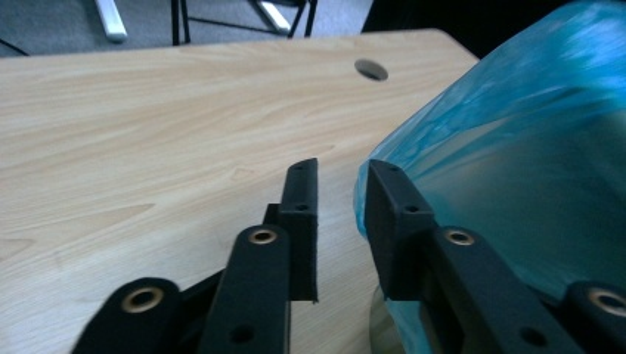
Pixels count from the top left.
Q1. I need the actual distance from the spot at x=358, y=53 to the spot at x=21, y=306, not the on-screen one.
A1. About 0.446 m apart.

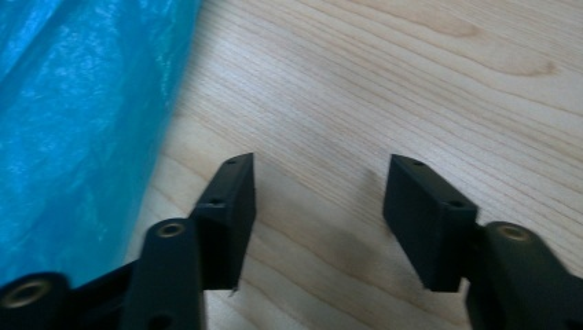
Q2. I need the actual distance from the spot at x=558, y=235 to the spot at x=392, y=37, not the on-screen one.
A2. About 0.097 m apart.

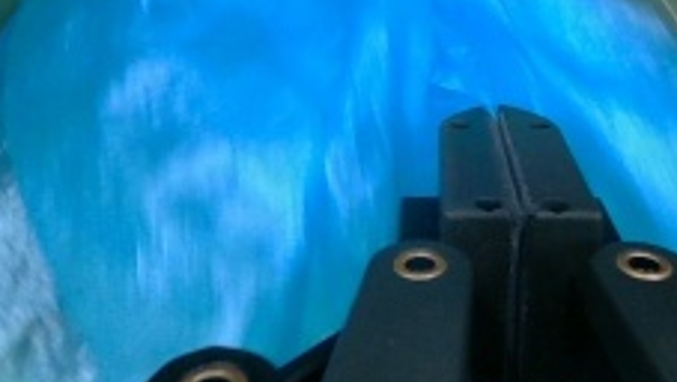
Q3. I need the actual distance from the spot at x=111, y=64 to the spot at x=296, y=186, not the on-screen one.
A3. About 0.062 m apart.

